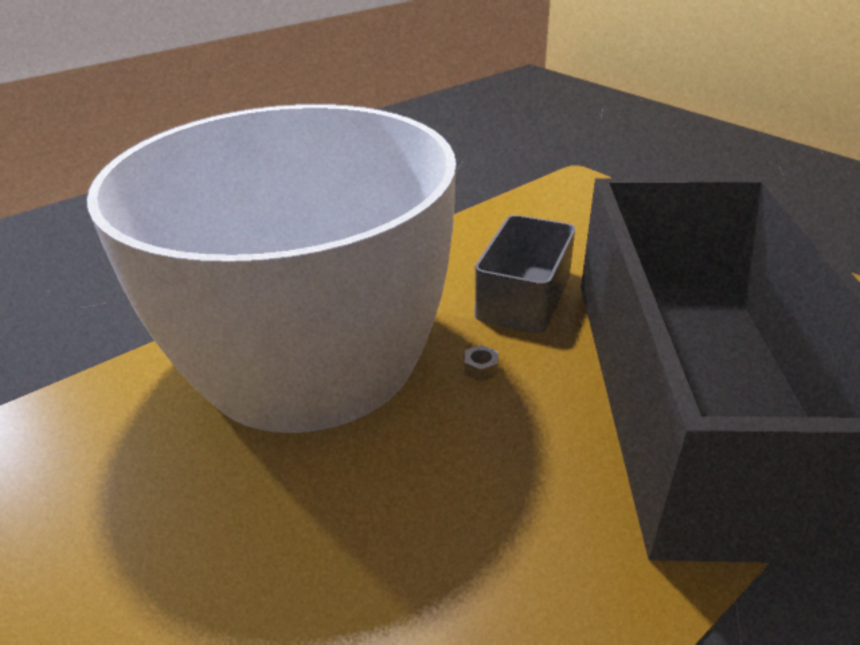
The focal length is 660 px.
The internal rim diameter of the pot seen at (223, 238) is 17 cm.
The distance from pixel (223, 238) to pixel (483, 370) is 19 cm.
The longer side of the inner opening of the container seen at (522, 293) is 7 cm.
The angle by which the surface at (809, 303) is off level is 90 deg.
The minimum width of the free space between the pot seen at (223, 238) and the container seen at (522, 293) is 3 cm.
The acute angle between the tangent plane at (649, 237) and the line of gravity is 0 deg.
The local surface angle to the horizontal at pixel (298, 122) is 89 deg.
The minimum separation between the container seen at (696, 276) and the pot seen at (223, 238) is 9 cm.
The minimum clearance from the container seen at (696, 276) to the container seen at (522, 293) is 1 cm.
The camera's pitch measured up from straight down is 53 deg.
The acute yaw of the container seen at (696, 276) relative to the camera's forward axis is 4 deg.
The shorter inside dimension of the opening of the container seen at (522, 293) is 5 cm.
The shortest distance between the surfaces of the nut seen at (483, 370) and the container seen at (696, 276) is 6 cm.
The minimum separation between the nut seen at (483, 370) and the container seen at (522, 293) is 3 cm.
